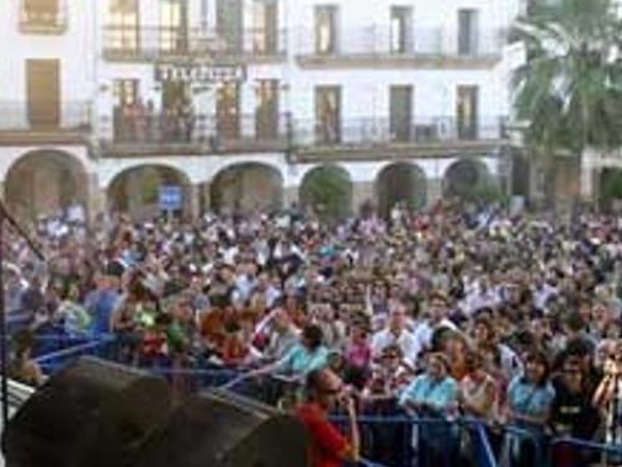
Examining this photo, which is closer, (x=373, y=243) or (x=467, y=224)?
(x=373, y=243)

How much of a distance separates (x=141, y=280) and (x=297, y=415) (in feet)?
29.1

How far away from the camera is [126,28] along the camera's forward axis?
38486 mm

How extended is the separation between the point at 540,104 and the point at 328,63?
6.00 meters

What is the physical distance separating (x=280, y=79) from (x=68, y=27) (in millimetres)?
6142

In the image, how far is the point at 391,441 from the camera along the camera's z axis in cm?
972

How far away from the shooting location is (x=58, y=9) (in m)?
37.8

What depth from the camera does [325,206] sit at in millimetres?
39664

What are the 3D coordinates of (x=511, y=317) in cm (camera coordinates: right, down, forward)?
(183, 76, 1347)

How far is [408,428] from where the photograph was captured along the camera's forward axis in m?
9.52

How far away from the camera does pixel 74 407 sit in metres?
5.80

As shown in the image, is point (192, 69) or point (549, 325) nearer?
point (549, 325)

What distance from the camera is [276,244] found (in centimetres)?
2225

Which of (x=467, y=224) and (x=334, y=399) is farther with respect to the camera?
(x=467, y=224)

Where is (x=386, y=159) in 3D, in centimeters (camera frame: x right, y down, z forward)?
(213, -209, 4187)

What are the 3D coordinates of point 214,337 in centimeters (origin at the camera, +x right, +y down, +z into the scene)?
(-83, 90, 1279)

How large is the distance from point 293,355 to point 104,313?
3848mm

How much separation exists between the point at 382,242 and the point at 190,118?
16634 millimetres

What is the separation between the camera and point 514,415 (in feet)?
30.7

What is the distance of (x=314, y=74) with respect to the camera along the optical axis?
4102 centimetres

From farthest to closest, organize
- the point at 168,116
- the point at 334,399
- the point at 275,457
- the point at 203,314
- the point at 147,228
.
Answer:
the point at 168,116
the point at 147,228
the point at 203,314
the point at 334,399
the point at 275,457

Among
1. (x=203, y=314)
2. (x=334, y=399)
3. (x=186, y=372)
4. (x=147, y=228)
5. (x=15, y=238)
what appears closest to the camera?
(x=334, y=399)

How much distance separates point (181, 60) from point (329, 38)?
5.01 metres
